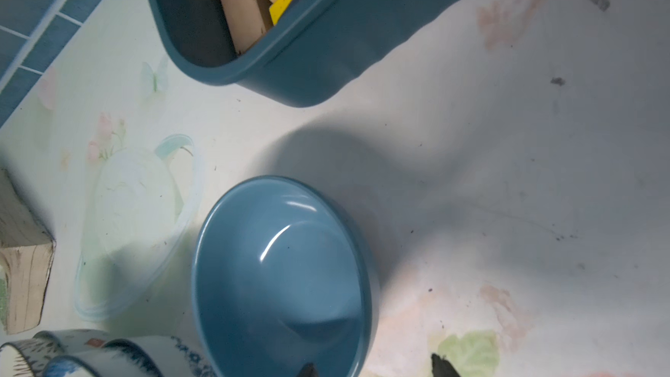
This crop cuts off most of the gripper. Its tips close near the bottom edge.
The off-center distance of the plain blue bowl located at (276, 290) from the gripper centerline is 64 millimetres to the left.
In the pointing direction, the distance still to close between the jaws and the plain blue bowl located at (276, 290) is 77 millimetres.
